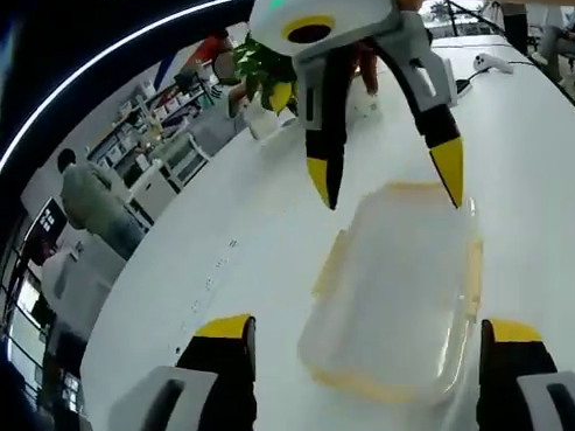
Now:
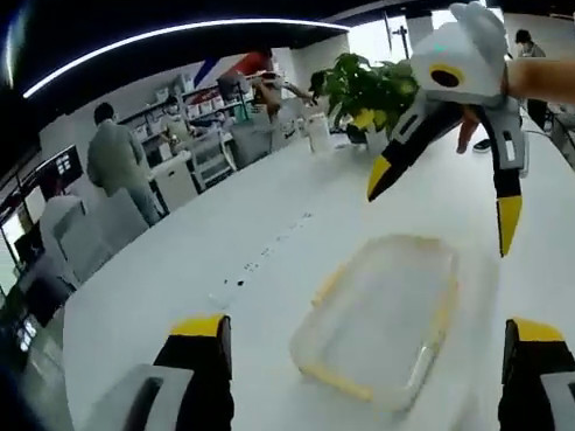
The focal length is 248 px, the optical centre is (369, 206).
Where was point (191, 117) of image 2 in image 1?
[160, 119]
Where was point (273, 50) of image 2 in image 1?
[228, 29]
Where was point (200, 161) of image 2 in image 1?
[173, 165]
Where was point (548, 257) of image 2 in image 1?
[557, 301]
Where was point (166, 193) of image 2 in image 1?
[147, 206]
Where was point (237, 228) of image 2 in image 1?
[178, 269]
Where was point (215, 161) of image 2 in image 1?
[188, 159]
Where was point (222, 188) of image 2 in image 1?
[174, 208]
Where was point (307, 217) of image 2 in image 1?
[235, 248]
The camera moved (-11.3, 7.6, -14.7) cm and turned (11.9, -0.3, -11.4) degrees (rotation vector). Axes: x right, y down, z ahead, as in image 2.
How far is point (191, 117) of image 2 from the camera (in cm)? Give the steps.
Match in image 1: (160, 119)
Lens distortion: too large to triangulate
Depth by eye ≈ 426.5 cm
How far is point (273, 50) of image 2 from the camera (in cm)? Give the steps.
Match in image 1: (228, 29)
Lens distortion: too large to triangulate
Depth by eye ≈ 556.0 cm
